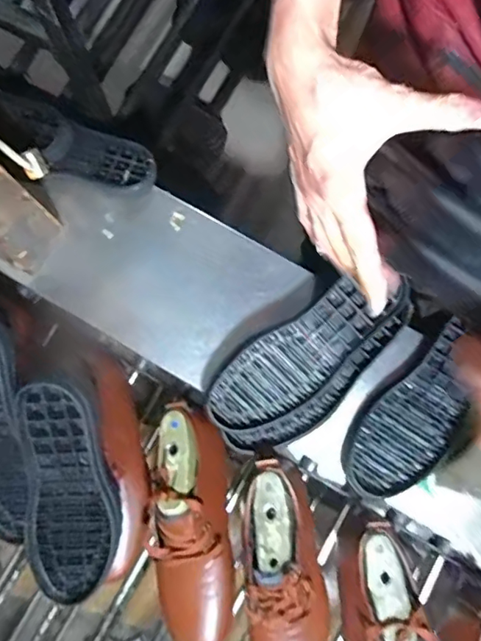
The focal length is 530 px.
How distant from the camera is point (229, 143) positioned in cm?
144.1

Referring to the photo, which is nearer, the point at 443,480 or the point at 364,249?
the point at 364,249

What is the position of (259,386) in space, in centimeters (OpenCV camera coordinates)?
(2.3, 8.0, 64.7)

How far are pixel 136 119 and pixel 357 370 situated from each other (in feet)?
3.190

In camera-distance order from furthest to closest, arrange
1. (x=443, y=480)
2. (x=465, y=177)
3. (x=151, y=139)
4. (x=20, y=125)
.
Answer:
(x=151, y=139) > (x=20, y=125) > (x=443, y=480) > (x=465, y=177)

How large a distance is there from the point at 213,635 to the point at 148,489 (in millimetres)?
177

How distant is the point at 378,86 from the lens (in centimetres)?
32.4

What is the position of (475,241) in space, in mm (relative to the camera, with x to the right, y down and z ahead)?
(126, -43, 282)

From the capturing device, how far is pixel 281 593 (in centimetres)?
57.1

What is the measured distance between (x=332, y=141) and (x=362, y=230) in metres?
0.063

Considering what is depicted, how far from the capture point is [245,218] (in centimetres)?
151.6

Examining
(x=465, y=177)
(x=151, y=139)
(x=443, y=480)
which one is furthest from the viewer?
(x=151, y=139)

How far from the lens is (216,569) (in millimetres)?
623

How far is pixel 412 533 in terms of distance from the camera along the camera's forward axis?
2.438 ft

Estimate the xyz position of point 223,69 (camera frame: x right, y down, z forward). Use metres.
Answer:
(-0.045, -0.649, 1.324)

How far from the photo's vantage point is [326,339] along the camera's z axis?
650 millimetres

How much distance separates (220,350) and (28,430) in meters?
0.247

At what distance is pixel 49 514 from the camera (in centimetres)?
61.7

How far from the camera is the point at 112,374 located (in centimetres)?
71.9

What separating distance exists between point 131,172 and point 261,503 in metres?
0.453

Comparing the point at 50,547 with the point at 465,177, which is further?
the point at 50,547

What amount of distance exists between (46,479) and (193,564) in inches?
7.69

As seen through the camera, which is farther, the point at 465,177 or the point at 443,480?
the point at 443,480
